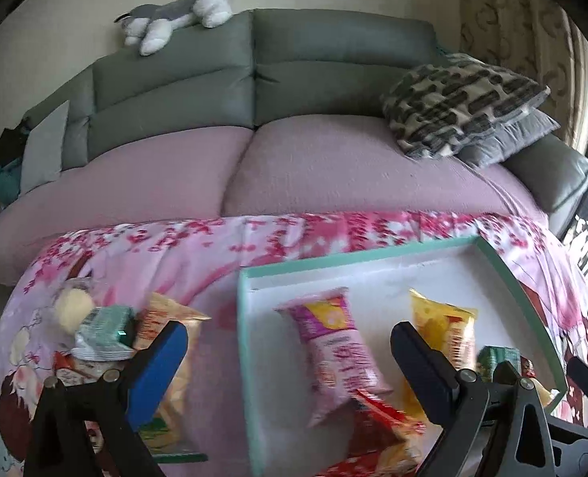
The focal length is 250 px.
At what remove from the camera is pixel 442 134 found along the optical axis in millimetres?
414

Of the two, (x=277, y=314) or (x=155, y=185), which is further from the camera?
(x=155, y=185)

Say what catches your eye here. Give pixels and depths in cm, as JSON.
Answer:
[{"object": "pink packet", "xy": [331, 347], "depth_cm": 15.6}, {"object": "teal-rimmed tray", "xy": [245, 339], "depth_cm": 17.3}]

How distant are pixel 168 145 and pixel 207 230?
497 millimetres

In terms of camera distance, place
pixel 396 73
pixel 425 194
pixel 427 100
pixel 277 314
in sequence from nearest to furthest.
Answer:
pixel 277 314, pixel 425 194, pixel 427 100, pixel 396 73

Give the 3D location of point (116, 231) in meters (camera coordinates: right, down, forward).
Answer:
(-0.288, -0.016, 0.327)

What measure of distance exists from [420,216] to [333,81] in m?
0.655

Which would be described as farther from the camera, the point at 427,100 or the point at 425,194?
the point at 427,100

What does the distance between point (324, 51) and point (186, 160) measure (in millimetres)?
649

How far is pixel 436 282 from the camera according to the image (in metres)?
0.235

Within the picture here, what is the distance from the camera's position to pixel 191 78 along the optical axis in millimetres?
735

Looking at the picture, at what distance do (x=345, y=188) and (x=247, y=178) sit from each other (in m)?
0.186

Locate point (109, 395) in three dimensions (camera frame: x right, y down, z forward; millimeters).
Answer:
(-56, 47, 48)

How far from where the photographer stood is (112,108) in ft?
2.417

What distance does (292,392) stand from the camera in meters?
0.163

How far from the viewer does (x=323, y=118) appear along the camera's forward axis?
0.705 metres

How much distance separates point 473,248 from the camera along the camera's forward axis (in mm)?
254

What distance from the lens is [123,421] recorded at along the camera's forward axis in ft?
0.132
